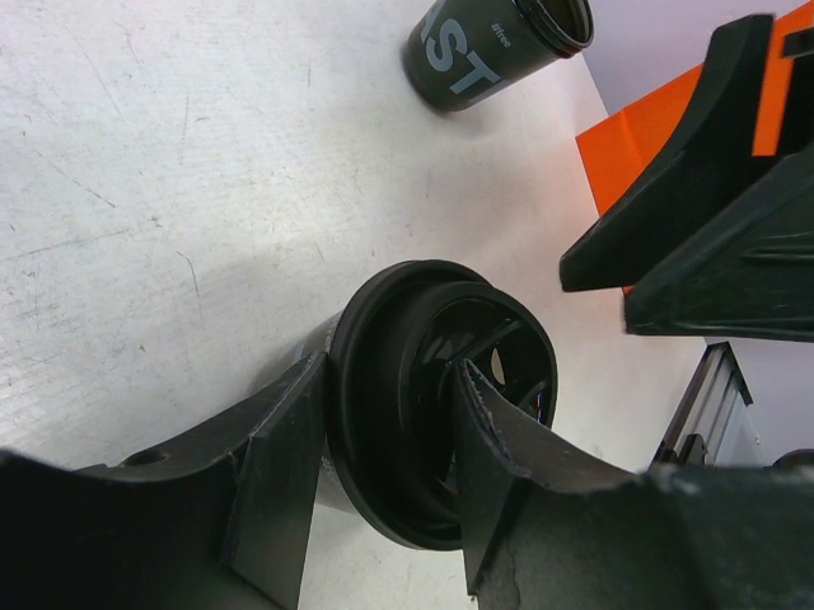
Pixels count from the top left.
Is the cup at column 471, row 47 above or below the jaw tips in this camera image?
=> Above.
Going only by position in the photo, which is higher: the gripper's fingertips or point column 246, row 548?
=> The gripper's fingertips.
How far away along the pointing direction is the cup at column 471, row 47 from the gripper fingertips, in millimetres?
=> ~236 mm.
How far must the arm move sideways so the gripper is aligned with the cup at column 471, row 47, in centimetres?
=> Right 4.2 cm.
